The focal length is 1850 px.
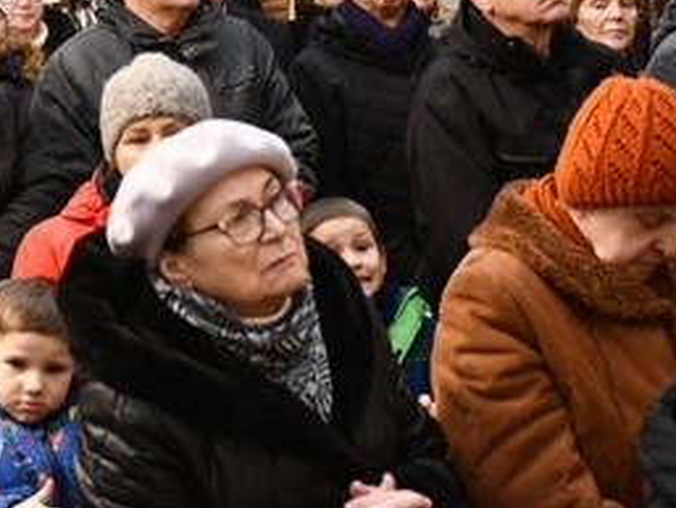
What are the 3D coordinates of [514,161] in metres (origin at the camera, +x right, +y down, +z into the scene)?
(0.39, -0.21, 4.13)

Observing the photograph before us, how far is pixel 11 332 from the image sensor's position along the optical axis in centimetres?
320

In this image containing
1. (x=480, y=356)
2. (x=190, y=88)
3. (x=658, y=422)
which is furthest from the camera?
(x=190, y=88)

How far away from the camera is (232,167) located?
2.38 metres

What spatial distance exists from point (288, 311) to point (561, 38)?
2072mm

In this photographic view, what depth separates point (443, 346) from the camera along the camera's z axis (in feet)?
8.65

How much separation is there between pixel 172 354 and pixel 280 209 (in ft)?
0.81

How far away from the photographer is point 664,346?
8.64 feet

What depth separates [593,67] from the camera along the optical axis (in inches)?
171

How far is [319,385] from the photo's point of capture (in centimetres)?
250

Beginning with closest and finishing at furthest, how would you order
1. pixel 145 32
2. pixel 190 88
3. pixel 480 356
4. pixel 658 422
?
pixel 658 422 < pixel 480 356 < pixel 190 88 < pixel 145 32

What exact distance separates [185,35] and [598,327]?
2253 mm

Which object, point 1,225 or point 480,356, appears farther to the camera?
point 1,225

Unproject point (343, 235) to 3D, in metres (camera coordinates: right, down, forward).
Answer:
(0.01, -0.04, 3.86)

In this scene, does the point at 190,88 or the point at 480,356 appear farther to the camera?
the point at 190,88

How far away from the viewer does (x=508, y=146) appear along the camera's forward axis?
13.5 feet

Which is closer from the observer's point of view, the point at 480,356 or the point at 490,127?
the point at 480,356

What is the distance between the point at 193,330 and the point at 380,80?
275 cm

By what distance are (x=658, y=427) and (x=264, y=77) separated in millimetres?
2795

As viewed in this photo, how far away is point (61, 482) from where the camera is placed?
3.22 metres

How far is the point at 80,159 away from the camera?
4.44 m

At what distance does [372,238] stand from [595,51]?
839 millimetres

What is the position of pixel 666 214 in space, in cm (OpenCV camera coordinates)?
(45, -5, 253)
